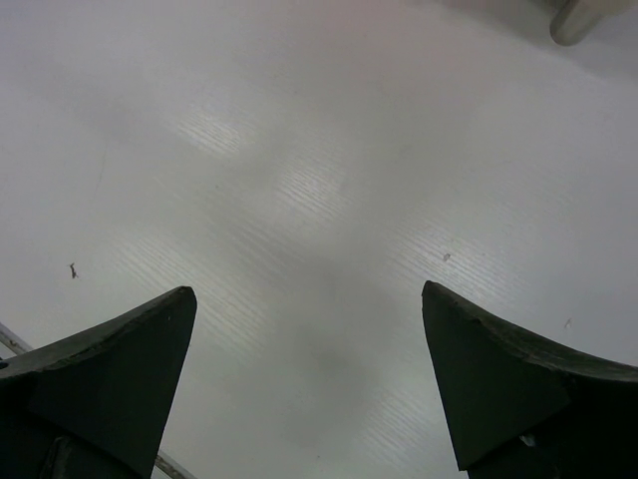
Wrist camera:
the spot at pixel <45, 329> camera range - 31.5 centimeters
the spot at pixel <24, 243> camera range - 32.3 centimeters
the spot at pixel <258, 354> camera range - 29.0 centimeters
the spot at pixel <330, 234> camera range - 29.0 centimeters
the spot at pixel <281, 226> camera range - 29.5 centimeters
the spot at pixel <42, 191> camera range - 32.4 centimeters
